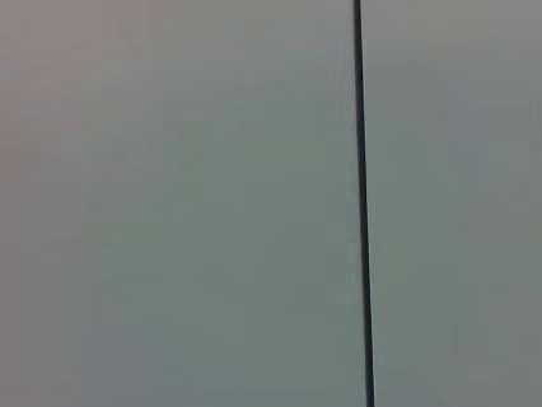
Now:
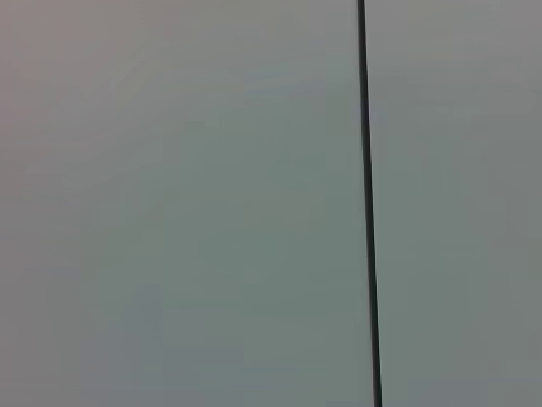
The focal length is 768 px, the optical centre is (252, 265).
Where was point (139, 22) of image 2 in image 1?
[133, 4]
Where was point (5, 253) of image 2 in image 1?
out of view
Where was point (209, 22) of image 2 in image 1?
[203, 5]
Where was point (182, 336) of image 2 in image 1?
[175, 320]
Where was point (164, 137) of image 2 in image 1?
[158, 121]
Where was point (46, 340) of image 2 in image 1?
[38, 323]
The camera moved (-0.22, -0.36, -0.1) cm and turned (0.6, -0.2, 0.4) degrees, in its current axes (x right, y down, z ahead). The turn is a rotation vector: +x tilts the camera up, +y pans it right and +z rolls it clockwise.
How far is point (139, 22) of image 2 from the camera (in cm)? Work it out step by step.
Match in image 1: (133, 4)
Lens distortion: small
Without the rotation = (133, 4) rotated by (-0.6, 0.2, -0.4) degrees = (134, 14)
Parallax in y = 14 - 22 = -8 px, too small to triangulate
Depth ≈ 44.5 cm
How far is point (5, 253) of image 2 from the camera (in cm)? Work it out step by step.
Match in image 1: out of view, so can't triangulate
Depth ≈ 44.4 cm
